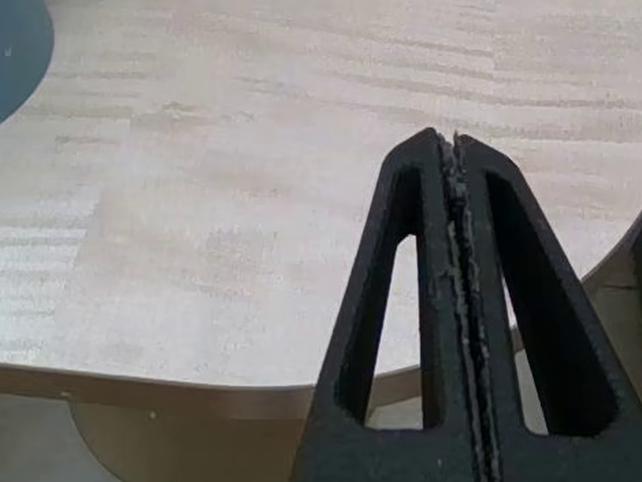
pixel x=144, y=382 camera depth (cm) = 26.2
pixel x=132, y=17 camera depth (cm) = 35.8
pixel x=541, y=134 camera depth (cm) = 31.4
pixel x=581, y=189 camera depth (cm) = 30.0
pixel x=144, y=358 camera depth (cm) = 26.5
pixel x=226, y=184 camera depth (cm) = 30.3
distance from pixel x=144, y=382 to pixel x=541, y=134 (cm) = 16.2
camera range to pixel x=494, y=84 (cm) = 32.9
